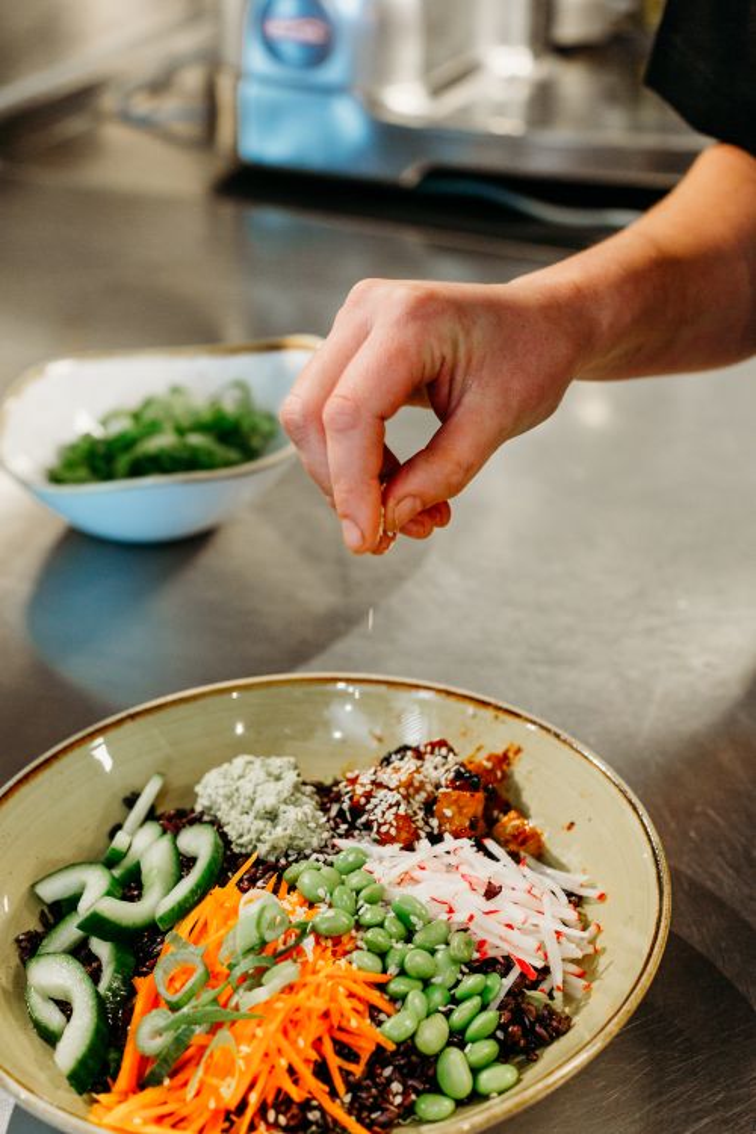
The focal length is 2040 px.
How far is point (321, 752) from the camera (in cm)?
78.6
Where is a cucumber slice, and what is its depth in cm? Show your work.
Pixel: (83, 1016)
Opposite edges: (53, 953), (92, 1083)
Size in pixels = sqrt((92 - 53)**2 + (1083 - 953)**2) = 136 px
Real size ~ 4.4 cm
Depth = focal length * real size / size in pixels = 2040 * 4.4 / 136 = 66.0 cm
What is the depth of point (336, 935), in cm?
68.0
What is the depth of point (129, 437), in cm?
95.1
